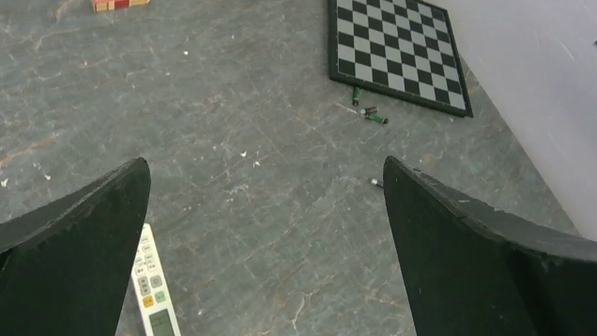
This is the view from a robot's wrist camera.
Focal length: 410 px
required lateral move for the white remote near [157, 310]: Left
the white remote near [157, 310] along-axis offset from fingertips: 4 cm
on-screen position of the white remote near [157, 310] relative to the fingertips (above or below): Below
